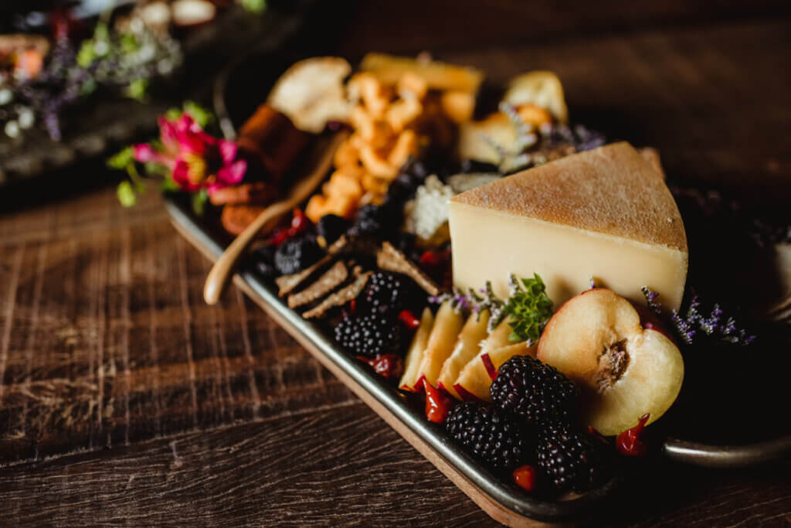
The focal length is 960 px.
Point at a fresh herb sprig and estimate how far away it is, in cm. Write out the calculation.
Pixel: (516, 308)
Opposite edges: (430, 297), (551, 312)
Size in pixels = sqrt((551 - 430)**2 + (312 - 297)**2) = 122 px
Real size ~ 4.8 cm
Depth = focal length * real size / size in pixels = 960 * 4.8 / 122 = 37.8 cm
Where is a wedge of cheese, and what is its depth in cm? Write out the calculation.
Pixel: (572, 228)
Opposite edges: (452, 230), (682, 228)
Size in pixels = sqrt((682 - 452)**2 + (230 - 228)**2) = 230 px
Real size ~ 9.3 cm
Depth = focal length * real size / size in pixels = 960 * 9.3 / 230 = 38.8 cm
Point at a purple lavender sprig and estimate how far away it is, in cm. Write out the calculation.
Pixel: (700, 321)
Opposite edges: (646, 302), (753, 340)
Size in pixels = sqrt((753 - 646)**2 + (340 - 302)**2) = 114 px
Real size ~ 4.3 cm
Depth = focal length * real size / size in pixels = 960 * 4.3 / 114 = 36.2 cm
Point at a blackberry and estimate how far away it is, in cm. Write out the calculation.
Pixel: (491, 434)
Opposite edges: (449, 414), (532, 455)
Size in pixels = sqrt((532 - 449)**2 + (455 - 414)**2) = 93 px
Real size ~ 3.4 cm
Depth = focal length * real size / size in pixels = 960 * 3.4 / 93 = 35.1 cm
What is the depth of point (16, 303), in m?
0.468
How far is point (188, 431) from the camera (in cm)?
39.7
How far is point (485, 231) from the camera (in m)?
0.389
